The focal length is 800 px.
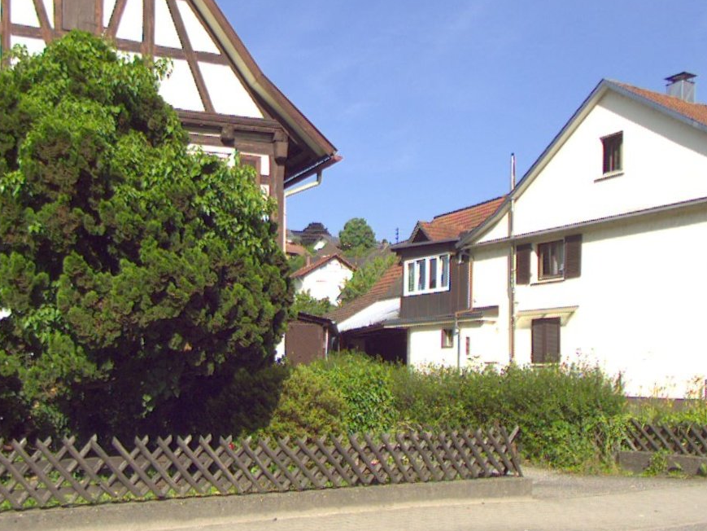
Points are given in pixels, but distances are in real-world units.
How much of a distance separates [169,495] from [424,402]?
35.1 ft

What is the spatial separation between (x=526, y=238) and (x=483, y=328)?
308 centimetres

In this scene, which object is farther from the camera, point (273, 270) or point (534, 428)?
point (534, 428)

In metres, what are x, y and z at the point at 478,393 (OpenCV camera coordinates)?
(2.28, 2.31, 15.29)

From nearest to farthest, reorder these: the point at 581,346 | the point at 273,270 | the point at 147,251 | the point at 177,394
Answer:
the point at 147,251, the point at 273,270, the point at 177,394, the point at 581,346

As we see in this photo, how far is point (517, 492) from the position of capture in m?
9.18

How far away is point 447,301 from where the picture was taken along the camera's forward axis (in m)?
28.6

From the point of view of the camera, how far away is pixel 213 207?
7.63m

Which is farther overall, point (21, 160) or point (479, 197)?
point (479, 197)

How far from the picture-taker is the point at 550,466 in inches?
511

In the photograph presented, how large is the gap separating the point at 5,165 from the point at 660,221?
1897cm

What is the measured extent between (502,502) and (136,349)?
4059mm

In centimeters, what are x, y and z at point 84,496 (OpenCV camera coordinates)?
(-232, 190, 652)

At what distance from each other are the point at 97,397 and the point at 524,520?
4.64 m

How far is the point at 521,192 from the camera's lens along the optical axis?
1038 inches

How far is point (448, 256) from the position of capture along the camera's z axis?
28752mm

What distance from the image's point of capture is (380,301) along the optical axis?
3659 centimetres

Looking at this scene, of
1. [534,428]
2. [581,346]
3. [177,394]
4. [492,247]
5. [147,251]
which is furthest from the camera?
[492,247]

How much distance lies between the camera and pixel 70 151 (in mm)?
6710

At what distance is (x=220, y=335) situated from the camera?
746 centimetres

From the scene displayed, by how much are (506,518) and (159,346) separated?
3.69 m

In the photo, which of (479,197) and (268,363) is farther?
(479,197)

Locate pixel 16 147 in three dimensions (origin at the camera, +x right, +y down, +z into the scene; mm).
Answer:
(-2939, -1001, 6791)
